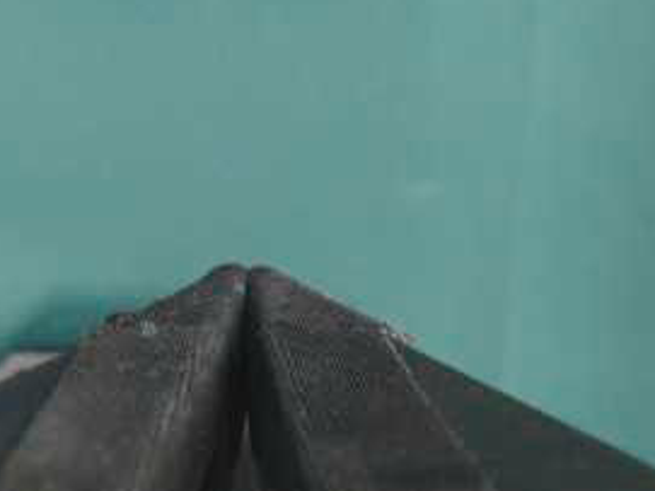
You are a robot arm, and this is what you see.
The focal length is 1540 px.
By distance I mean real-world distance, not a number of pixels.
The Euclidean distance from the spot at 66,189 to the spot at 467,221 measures 10.5cm.
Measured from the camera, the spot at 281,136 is 39.7cm away.
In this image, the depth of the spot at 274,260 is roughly 40.5cm.
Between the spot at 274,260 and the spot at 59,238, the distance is 5.7cm.
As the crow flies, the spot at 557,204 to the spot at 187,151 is 9.8cm.
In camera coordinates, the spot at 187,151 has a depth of 39.5cm.
